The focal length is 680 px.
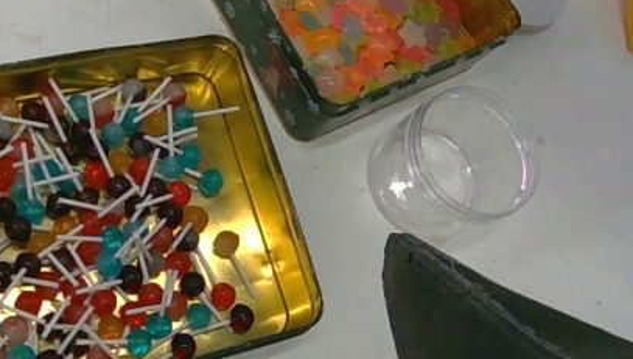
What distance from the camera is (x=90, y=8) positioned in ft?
1.34

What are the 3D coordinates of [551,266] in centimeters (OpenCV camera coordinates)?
(15.6, 5.9, 48.6)

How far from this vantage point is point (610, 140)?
54.6 centimetres

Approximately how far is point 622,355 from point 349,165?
36.2 centimetres

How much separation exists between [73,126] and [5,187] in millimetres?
53

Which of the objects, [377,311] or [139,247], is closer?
[139,247]

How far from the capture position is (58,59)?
0.34m

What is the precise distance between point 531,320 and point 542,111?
1.504 feet

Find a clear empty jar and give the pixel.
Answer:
(454, 160)

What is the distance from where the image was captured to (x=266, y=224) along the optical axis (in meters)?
0.40

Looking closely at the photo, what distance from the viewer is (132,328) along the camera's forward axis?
1.140 ft

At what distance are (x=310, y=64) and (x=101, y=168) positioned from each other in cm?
15.5

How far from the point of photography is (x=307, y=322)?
348mm

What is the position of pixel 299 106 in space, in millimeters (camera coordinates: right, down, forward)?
(-12, -44, 411)

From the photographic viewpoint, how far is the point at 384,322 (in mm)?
421

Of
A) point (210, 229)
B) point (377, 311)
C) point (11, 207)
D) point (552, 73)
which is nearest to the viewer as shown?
point (11, 207)

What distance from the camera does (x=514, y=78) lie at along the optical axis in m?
0.53

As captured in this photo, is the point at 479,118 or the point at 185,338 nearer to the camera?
the point at 185,338
